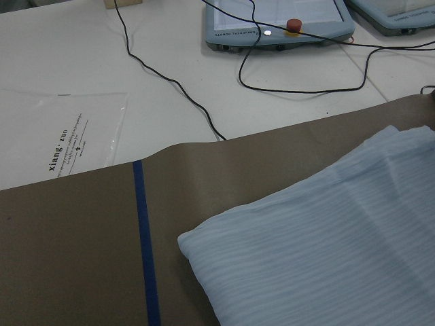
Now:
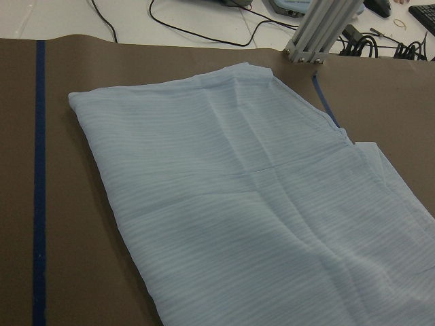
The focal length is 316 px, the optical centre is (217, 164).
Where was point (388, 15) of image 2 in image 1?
out of view
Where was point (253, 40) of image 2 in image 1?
[367, 78]
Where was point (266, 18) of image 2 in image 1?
[375, 47]
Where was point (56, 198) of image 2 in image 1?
out of view
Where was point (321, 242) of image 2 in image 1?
out of view
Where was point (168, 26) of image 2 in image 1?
[263, 91]
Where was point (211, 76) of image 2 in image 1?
[349, 161]
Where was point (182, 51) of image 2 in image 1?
[298, 130]
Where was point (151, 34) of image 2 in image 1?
[247, 105]
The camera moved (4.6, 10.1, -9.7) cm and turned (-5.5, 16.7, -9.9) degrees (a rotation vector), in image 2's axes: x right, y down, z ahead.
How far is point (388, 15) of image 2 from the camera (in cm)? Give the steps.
In image 1: out of view, so can't triangulate
Depth ≈ 95.2 cm
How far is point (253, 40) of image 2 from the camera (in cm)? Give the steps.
In image 1: (367, 78)
Lens distortion: small
Without the rotation = (367, 78) rotated by (5.5, -16.7, 9.9) degrees = (282, 72)
Parallax in y = 72 - 40 = 32 px
Pixels from centre = 72 - 164 = -92 px
Depth = (focal length × move down - pixels from centre × move ahead) / parallax = (316 × 10.1 - (-92) × (-9.7)) / 32 = (3191.6 - 892.4) / 32 = 2299.2 / 32 = 71.8 cm
